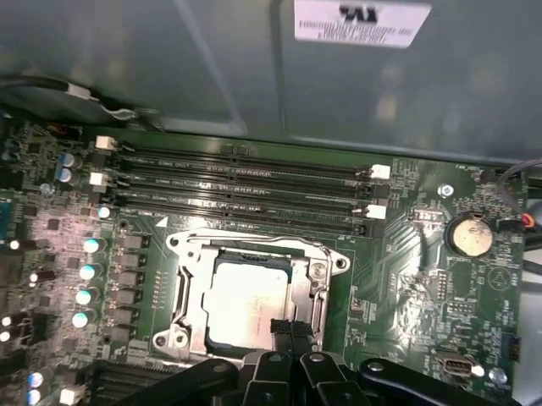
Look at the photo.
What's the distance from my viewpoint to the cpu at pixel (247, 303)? 178 mm
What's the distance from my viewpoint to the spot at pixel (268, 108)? 146 mm
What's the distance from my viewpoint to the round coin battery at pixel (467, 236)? 175 mm
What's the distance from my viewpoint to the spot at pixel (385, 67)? 98 mm
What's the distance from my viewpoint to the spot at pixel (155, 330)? 189 mm
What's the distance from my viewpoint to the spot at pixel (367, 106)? 130 mm
